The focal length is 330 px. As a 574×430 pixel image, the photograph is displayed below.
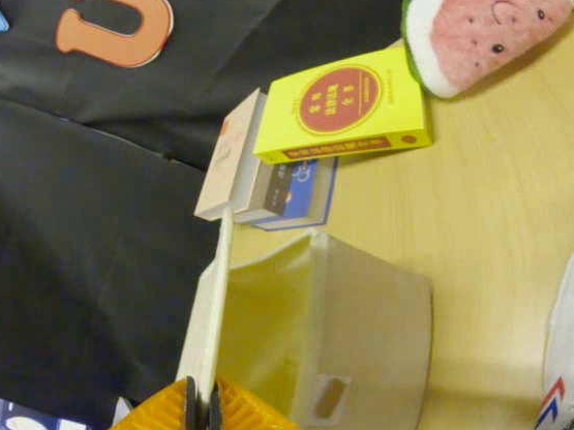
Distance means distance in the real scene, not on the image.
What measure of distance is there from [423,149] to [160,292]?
88.4 cm

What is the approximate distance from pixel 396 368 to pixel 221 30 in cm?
75.7

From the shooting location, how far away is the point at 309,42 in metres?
0.638

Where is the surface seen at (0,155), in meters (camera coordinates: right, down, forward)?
(-0.931, -0.254, 0.789)

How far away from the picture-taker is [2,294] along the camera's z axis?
2.377 ft

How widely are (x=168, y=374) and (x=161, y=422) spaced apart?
1042mm

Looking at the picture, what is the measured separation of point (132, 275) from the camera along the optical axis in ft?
3.067

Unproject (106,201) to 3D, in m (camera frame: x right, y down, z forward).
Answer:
(-0.559, -0.056, 0.931)

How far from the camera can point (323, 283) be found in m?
0.211

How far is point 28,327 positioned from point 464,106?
1222 mm

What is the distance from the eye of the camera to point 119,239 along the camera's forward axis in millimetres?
934

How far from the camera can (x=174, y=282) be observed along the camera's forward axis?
38.71 inches

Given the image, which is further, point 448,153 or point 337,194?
point 337,194

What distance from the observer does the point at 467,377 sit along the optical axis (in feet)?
0.758

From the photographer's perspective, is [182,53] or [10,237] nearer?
[182,53]

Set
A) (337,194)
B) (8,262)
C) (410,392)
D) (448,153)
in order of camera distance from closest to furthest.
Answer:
(410,392) → (448,153) → (337,194) → (8,262)

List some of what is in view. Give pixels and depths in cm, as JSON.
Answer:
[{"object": "storage box", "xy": [335, 328], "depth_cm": 20.3}]

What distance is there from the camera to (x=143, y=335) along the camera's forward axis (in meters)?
0.916
